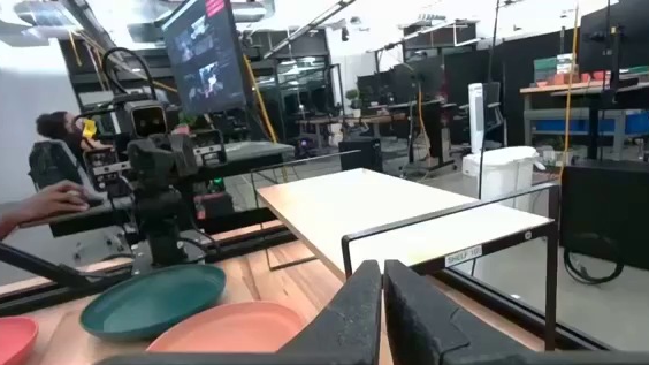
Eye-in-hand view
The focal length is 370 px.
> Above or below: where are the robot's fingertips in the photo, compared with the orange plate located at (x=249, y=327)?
above
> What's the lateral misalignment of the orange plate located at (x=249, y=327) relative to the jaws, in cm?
14.3 cm to the left
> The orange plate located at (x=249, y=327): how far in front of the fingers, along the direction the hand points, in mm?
306 mm
